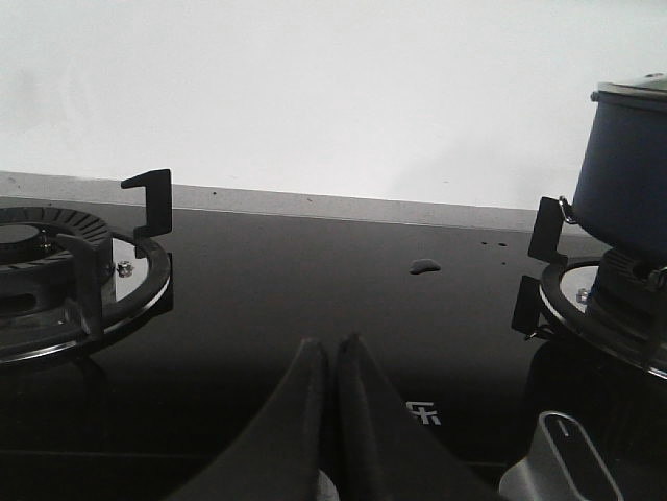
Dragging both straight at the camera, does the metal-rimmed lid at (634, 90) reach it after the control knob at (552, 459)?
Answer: yes
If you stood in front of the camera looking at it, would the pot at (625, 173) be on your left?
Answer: yes
